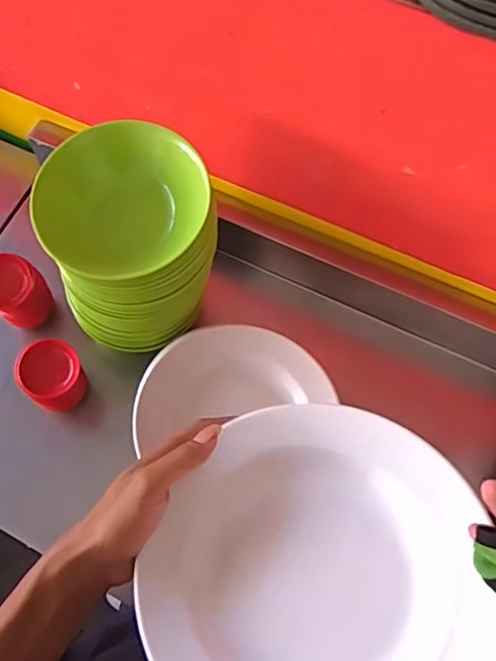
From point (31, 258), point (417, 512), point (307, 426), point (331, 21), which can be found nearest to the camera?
point (417, 512)

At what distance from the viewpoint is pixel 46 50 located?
64.6 centimetres

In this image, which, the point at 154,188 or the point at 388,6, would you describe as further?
the point at 154,188

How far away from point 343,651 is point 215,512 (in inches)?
4.52

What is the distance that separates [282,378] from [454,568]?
11.27 inches

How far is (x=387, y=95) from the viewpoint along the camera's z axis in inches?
19.98

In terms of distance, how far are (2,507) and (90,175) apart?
436mm

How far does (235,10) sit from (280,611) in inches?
19.08

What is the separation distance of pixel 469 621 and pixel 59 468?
0.549 m

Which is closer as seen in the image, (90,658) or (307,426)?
(307,426)

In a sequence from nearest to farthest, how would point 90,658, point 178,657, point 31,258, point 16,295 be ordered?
1. point 178,657
2. point 90,658
3. point 16,295
4. point 31,258

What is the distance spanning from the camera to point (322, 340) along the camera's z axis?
0.925 meters

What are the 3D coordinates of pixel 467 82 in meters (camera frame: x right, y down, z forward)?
(0.176, -0.204, 0.470)

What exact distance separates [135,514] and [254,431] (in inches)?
4.31

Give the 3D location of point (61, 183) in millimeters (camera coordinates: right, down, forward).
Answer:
(-186, -145, 519)

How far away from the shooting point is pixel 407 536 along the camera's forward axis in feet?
1.218

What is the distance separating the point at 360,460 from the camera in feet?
1.315

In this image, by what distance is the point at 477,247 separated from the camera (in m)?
0.641

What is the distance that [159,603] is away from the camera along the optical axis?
352mm

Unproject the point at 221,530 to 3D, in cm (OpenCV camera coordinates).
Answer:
(-2.1, 14.2, 38.7)

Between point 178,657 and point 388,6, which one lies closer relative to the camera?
point 178,657

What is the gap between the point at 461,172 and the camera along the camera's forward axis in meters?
0.554

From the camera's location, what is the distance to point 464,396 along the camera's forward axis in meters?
0.848
